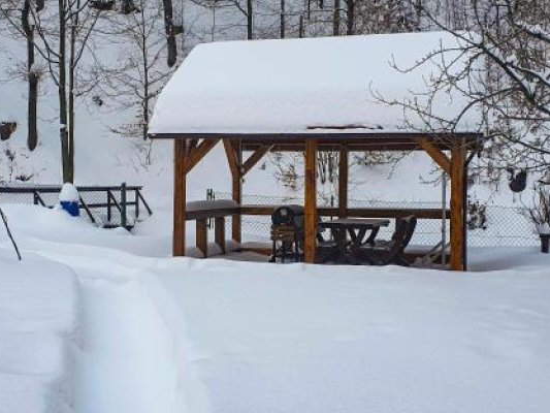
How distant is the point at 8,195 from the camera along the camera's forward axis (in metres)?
23.8

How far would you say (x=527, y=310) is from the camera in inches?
300

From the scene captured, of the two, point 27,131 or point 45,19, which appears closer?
point 27,131

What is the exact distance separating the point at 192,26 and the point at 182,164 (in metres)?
26.0

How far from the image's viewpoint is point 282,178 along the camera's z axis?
83.9 feet

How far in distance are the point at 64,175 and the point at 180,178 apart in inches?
410

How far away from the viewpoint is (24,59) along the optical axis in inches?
1286

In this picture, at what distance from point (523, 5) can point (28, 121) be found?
946 inches

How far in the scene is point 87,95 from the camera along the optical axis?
1221 inches

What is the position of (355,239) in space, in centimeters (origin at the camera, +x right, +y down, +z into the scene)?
(130, 53, 1180)

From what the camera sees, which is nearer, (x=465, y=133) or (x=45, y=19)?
(x=465, y=133)

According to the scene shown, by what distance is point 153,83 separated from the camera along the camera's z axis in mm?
29418

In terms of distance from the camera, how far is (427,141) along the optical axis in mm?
10597

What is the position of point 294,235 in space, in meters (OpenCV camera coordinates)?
(0.33, 0.49, 12.15)

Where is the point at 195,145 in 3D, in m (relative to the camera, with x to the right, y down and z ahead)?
(-1.29, -1.00, 11.83)

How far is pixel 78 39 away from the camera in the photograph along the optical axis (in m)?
31.8

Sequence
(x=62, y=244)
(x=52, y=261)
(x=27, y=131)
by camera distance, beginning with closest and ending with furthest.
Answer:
(x=52, y=261)
(x=62, y=244)
(x=27, y=131)

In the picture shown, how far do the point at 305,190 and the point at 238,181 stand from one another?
348 centimetres

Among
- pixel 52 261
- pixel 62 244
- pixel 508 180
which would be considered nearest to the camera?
pixel 52 261

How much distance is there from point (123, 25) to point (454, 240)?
2700 centimetres

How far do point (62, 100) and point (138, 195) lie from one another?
12.9 ft

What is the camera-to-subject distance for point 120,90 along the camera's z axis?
3114 centimetres

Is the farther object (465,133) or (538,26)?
(465,133)
